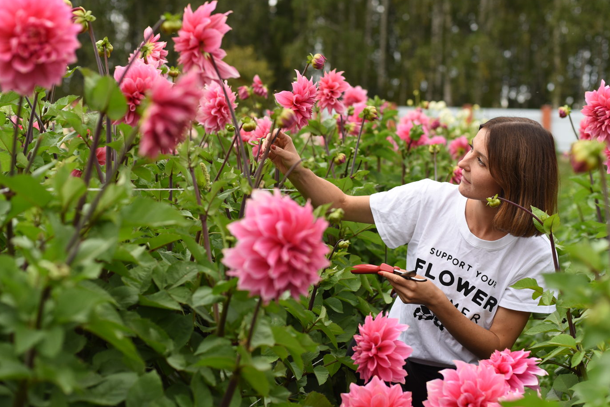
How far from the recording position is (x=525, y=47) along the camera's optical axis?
2289 cm

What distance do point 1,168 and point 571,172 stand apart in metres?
7.66

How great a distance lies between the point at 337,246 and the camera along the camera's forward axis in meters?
1.77

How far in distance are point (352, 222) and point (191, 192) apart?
856 millimetres

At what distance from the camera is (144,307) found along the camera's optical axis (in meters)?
1.13

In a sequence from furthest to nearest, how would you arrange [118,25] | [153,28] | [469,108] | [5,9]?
[118,25] → [469,108] → [153,28] → [5,9]

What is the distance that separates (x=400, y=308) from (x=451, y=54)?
57.4 ft

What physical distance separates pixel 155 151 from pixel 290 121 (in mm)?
630

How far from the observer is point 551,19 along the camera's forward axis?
18.7m

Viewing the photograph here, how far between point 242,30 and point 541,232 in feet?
61.2

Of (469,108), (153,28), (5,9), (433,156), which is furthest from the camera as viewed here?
(469,108)

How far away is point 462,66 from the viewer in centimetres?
1778

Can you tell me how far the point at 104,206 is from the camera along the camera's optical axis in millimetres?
917

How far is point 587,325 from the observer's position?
741mm

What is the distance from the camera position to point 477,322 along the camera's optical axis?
1.92 metres

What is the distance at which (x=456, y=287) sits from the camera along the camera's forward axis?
6.32 ft

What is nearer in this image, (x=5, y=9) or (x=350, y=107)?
(x=5, y=9)

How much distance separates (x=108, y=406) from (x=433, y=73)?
18.7m

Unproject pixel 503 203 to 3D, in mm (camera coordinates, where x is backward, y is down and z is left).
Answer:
(-1825, 1, -605)

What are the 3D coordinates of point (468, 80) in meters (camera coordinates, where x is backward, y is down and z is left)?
(-19.58, -4.03, -5.34)

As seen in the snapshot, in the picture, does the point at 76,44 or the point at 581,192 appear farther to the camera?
the point at 581,192

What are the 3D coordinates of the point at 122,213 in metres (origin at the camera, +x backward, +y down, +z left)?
(-0.94, 0.02, 0.28)

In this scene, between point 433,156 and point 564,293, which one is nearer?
point 564,293
